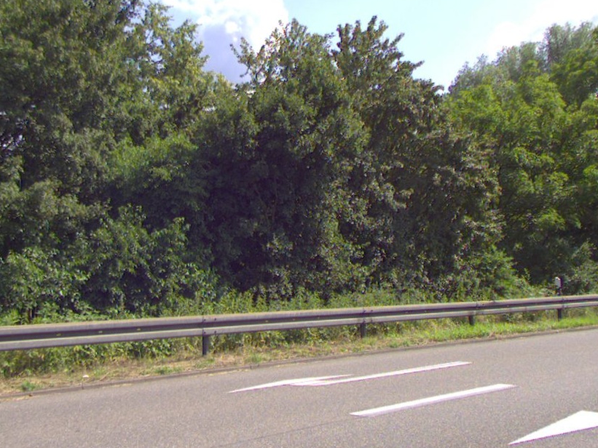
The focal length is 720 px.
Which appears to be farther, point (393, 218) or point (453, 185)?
point (453, 185)

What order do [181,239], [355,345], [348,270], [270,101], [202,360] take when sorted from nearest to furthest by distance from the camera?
[202,360] < [355,345] < [181,239] < [270,101] < [348,270]

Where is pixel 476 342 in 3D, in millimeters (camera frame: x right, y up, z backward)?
(3567, -2354, -15456)

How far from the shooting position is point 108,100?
65.6 ft

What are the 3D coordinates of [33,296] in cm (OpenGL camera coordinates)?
(-509, -133, -1331)

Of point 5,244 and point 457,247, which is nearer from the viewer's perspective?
point 5,244

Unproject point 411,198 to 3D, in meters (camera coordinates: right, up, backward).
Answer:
(3.30, 0.74, -22.68)

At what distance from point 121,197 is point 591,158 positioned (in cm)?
2249

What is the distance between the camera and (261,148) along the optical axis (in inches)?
664

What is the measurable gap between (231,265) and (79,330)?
8.70m

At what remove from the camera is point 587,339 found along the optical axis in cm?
1608

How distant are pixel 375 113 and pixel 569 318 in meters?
7.65

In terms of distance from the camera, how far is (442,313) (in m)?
16.0

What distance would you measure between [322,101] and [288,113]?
150 cm

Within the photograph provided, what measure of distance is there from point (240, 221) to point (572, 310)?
1051 cm

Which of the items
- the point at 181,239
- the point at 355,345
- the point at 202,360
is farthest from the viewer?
the point at 181,239

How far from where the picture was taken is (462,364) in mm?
11678

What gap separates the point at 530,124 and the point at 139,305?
21431 millimetres

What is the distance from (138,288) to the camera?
1454 cm

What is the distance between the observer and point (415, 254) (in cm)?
2224

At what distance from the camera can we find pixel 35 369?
32.4 ft

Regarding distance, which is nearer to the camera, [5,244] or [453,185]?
[5,244]

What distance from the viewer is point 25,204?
13.3m
